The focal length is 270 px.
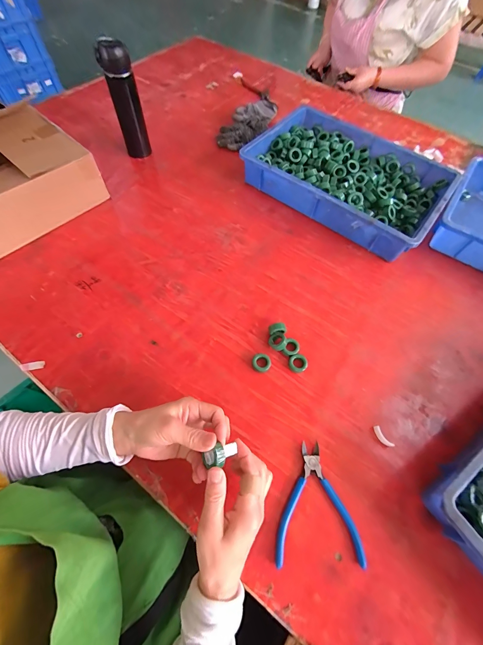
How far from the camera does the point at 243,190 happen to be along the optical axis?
672mm

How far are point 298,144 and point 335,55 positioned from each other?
768 millimetres

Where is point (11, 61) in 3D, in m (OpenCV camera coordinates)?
(-1.419, -1.613, 1.691)

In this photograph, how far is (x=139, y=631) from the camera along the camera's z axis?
0.336m

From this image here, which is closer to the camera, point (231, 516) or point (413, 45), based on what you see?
point (231, 516)

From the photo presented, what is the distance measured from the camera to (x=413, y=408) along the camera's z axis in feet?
1.445

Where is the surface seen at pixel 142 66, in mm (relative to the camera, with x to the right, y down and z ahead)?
(-330, -851, 911)

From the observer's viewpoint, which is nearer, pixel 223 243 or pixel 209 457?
pixel 209 457

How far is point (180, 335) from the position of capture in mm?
485

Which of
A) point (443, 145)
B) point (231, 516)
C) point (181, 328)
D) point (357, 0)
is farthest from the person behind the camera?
point (357, 0)

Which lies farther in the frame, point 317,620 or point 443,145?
point 443,145

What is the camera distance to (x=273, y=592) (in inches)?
13.22

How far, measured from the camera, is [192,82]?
0.906 meters

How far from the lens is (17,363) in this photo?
455 mm

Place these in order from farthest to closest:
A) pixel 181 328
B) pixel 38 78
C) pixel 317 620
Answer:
pixel 38 78 → pixel 181 328 → pixel 317 620

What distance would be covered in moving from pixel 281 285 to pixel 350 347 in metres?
0.176

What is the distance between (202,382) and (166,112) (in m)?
0.818

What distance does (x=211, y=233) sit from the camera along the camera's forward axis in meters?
0.596

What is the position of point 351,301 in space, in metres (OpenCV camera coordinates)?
(0.216, -0.041, 0.536)

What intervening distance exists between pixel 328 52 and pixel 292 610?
1.613 m

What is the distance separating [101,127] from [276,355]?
0.832m

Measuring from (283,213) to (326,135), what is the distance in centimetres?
25.3

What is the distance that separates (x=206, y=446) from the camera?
0.307m
